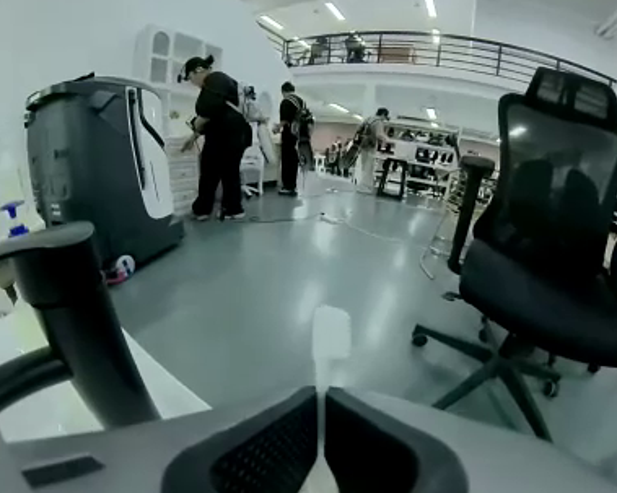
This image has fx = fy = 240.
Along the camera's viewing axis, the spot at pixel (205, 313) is 1.04 m out.
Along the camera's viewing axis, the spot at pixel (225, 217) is 2.31 m out.
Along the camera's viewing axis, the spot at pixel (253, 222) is 2.30 m out.
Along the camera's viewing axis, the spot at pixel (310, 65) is 4.97 m out.
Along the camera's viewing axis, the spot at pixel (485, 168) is 0.45 m out.
